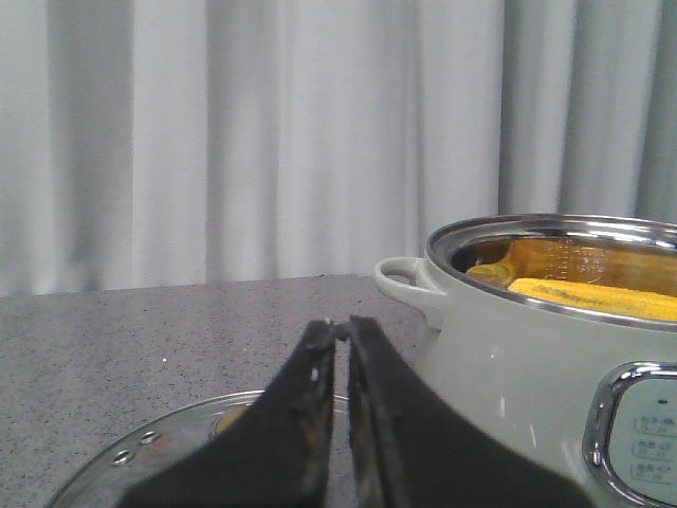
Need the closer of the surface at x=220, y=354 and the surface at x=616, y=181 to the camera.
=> The surface at x=220, y=354.
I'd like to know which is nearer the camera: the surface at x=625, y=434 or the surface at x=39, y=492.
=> The surface at x=625, y=434.
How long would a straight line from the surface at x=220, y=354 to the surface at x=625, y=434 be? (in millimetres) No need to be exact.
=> About 356 mm.
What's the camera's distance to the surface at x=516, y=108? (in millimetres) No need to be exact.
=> About 725 mm.
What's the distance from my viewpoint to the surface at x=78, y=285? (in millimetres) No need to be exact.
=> About 671 mm.
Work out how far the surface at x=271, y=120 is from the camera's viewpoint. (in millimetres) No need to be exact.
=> About 677 mm.
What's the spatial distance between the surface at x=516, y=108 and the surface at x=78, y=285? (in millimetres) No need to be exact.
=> About 627 mm.
